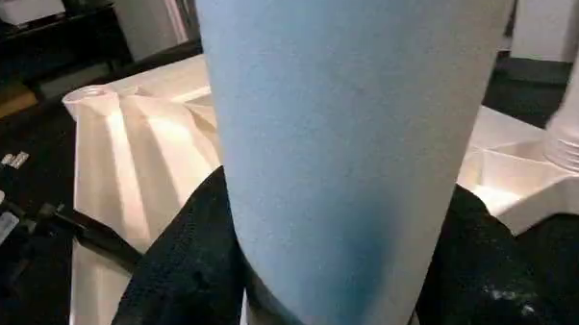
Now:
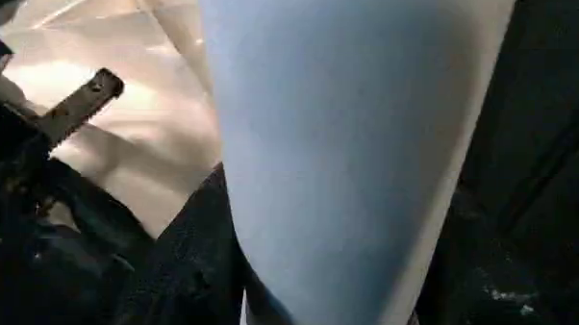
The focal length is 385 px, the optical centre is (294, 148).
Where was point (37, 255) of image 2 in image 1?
out of view
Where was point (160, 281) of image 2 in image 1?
on the gripper
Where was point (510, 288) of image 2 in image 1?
on the gripper
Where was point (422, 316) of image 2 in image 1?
on the gripper
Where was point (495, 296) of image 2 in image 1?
on the gripper
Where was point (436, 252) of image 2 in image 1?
on the gripper
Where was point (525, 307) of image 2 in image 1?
on the gripper
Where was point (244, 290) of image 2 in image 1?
on the gripper
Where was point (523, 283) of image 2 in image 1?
on the gripper
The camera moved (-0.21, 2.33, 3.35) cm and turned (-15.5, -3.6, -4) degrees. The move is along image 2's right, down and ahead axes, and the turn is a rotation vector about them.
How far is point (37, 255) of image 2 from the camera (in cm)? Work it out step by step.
In image 1: out of view, so can't triangulate
Depth by eye: about 15.4 cm
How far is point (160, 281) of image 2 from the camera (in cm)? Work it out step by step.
In image 1: it moves with the camera, so can't triangulate
Depth by eye: about 6.1 cm
